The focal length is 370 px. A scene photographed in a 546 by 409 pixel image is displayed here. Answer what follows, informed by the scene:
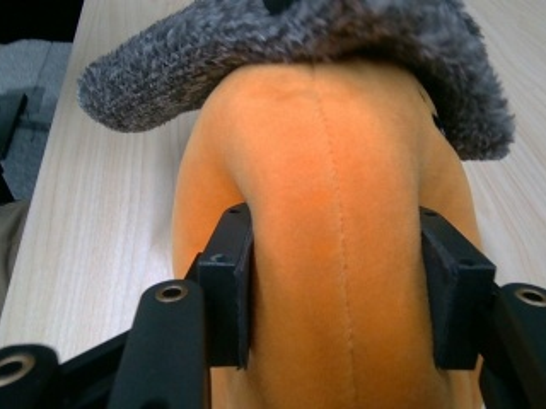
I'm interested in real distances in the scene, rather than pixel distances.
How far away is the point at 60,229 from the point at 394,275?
0.19 metres

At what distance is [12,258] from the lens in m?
0.29

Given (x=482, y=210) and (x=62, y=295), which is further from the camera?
(x=482, y=210)

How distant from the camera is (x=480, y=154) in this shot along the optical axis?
0.13 metres

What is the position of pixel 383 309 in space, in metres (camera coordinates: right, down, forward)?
(0.022, 0.021, 0.072)

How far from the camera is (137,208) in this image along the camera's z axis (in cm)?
21.5

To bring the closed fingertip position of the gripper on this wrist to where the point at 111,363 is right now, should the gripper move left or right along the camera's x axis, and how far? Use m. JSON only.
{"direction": "left", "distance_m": 0.041}

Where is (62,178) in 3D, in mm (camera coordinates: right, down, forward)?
(-126, -16, 228)

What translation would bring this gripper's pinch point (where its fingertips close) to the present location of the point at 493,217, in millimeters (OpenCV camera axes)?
(115, 1, 98)

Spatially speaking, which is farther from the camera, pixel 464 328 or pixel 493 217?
pixel 493 217

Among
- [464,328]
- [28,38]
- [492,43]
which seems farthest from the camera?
[28,38]

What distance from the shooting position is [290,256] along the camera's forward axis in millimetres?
72

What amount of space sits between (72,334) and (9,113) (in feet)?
4.40

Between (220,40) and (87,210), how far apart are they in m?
0.15

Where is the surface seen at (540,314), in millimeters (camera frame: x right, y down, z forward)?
(43, 18, 57)

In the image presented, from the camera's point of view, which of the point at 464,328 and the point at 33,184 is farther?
the point at 33,184

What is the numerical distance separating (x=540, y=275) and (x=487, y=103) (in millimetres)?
123

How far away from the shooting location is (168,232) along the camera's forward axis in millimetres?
206

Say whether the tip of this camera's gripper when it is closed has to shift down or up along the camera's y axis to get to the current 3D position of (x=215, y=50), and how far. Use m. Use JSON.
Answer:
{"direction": "up", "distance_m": 0.054}

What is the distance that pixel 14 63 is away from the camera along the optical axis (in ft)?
4.66

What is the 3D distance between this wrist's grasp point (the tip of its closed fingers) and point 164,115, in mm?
84

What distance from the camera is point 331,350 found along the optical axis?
2.81 inches

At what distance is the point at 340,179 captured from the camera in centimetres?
7.3

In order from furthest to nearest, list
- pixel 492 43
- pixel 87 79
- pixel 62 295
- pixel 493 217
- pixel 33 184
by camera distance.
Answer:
pixel 33 184
pixel 492 43
pixel 493 217
pixel 62 295
pixel 87 79

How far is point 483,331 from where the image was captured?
67 mm

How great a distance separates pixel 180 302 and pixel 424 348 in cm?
4.9

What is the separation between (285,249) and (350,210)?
0.01 meters
